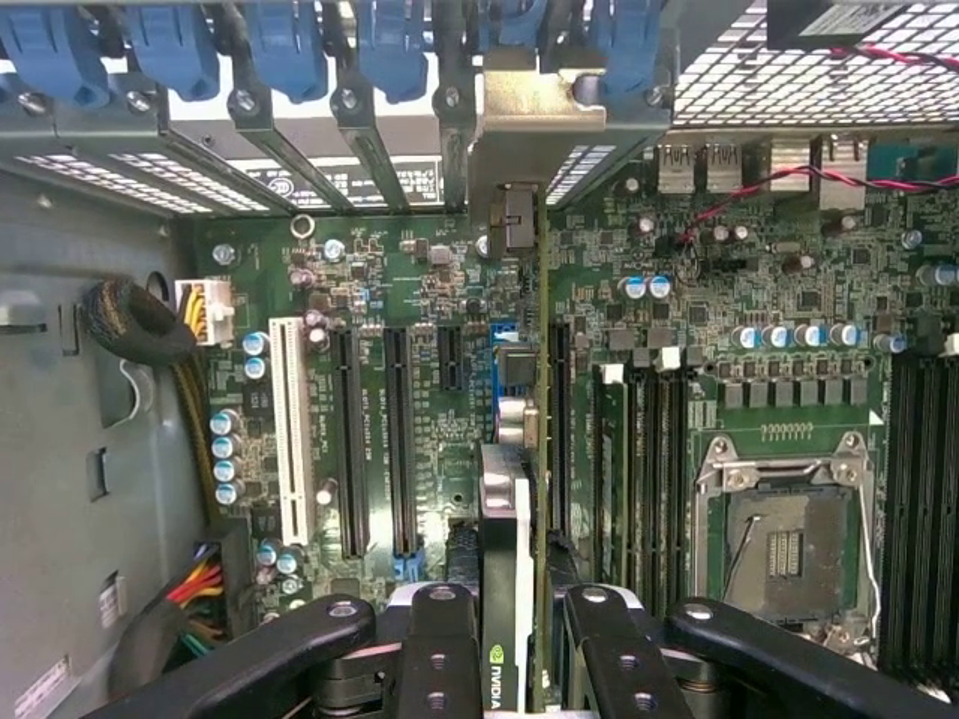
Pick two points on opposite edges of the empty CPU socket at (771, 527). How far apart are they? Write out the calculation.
Physical span ≈ 7.0 cm
Edge pixels: (697, 527), (860, 527)
Span in pixels = 860 − 697 = 163 px
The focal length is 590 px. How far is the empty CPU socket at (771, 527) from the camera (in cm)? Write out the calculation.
Distance = focal length × physical span / span in pixels = 590 × 7.0 / 163 = 25.3 cm
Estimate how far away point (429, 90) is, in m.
0.12
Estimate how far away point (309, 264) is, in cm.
22.5
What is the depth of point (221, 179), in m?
0.16
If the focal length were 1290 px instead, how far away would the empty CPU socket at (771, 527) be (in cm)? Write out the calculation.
Distance = focal length × physical span / span in pixels = 1290 × 7.0 / 163 = 55.4 cm
